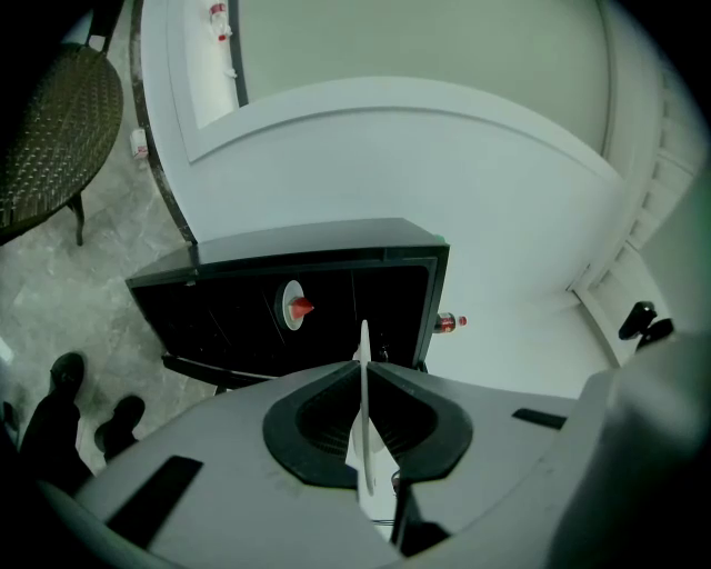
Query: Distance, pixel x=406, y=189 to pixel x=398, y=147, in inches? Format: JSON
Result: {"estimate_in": 5.4}
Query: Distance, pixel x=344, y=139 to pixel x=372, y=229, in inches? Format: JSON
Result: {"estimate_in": 12.2}
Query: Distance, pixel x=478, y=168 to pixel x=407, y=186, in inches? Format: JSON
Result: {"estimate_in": 10.7}
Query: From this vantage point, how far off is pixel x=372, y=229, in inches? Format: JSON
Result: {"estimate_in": 15.3}
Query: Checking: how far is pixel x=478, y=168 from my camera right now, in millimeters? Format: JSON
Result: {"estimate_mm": 444}
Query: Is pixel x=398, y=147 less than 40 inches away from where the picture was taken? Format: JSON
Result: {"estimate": true}
